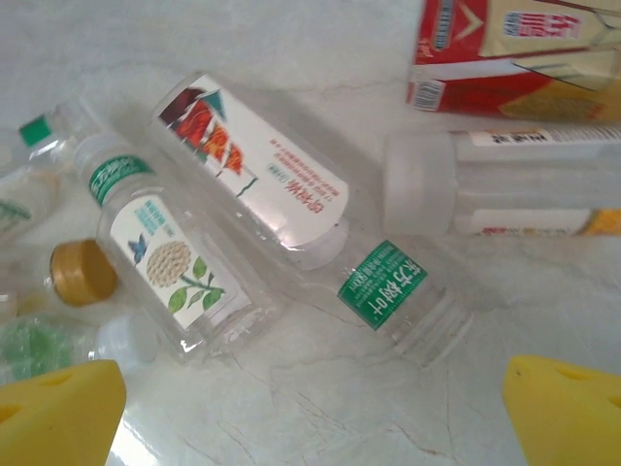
Between the gold cap seen at [82, 274] and the white-labelled bottle seen at [546, 183], the greater distance from the camera belongs to the gold cap.
The picture puts the white cap seen at [419, 162] at a depth of 197 millimeters.
The white cap seen at [419, 162] is roughly 36 millimeters across.
In real life, the white cap seen at [419, 162] is about 54 millimeters long.
Taking depth into account, the white cap seen at [419, 162] and the white-labelled bottle seen at [546, 183] are 62 millimeters apart.
